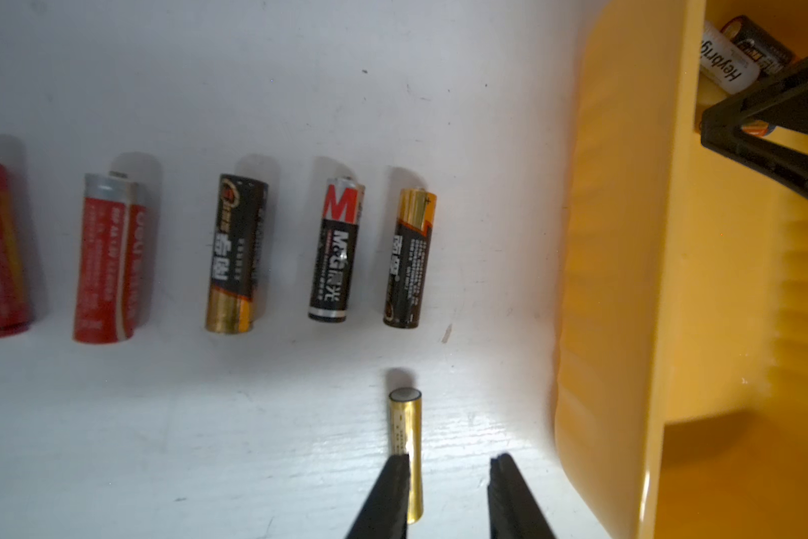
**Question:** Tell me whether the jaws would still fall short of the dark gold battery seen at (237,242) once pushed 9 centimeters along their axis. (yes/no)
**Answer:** no

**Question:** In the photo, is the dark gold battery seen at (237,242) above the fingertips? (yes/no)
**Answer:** Yes.

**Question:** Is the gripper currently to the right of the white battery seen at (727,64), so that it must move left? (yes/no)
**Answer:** no

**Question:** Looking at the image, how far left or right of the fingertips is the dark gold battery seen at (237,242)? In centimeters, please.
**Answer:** To line the gripper up with the dark gold battery seen at (237,242), it needs to move 6.9 centimeters to the left.

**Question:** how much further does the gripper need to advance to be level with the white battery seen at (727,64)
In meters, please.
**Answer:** Counting only the direction the gripper points, the white battery seen at (727,64) is ahead of the jaw tips by 0.119 meters.

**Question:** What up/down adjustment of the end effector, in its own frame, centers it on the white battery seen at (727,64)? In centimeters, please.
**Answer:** The gripper's vertical error to the white battery seen at (727,64), expressed in its own frame, is 9.9 centimeters up.

